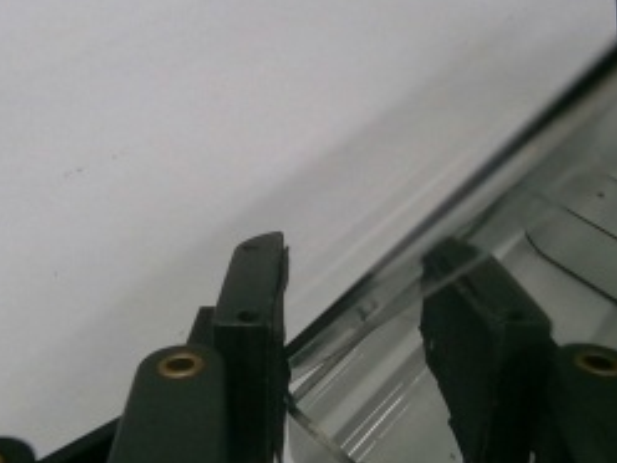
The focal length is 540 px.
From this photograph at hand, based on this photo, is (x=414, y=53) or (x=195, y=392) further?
(x=414, y=53)

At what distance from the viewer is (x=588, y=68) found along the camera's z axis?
0.285 metres

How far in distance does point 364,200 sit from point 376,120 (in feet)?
0.168

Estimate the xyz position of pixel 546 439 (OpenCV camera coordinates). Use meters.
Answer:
(0.030, 0.026, 0.068)

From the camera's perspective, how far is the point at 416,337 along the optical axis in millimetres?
179

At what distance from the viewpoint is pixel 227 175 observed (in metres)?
0.226

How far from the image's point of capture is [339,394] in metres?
0.165

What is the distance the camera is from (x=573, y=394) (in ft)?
0.205

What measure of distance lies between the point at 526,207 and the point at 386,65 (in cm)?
10.8

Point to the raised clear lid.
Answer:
[543,123]

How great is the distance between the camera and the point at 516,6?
324 millimetres

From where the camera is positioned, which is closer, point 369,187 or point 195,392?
point 195,392

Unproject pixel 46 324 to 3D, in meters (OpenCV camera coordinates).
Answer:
(-0.088, 0.031, 0.178)

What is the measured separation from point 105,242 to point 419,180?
12.7 cm

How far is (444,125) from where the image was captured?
251 millimetres

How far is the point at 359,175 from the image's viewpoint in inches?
8.98

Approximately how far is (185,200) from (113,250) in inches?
1.36

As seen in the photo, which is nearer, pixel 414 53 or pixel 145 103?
pixel 145 103
